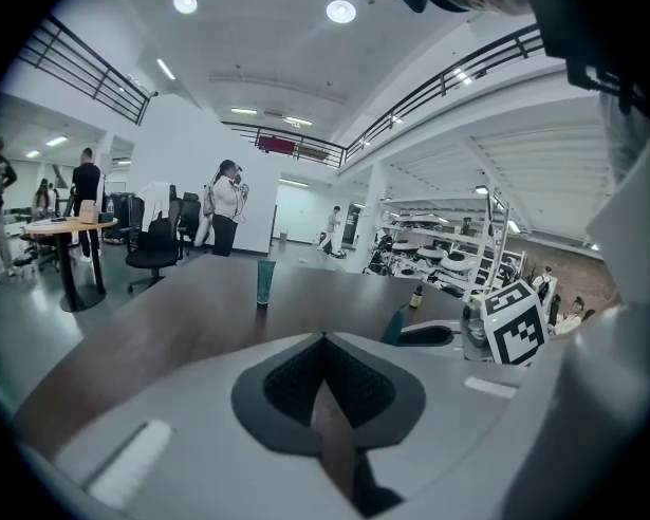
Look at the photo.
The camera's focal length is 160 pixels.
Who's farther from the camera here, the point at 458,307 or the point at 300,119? point at 300,119
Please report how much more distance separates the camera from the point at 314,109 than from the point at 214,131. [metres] 2.76
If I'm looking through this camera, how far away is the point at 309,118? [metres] 5.79
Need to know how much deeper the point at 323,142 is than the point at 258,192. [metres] 1.36
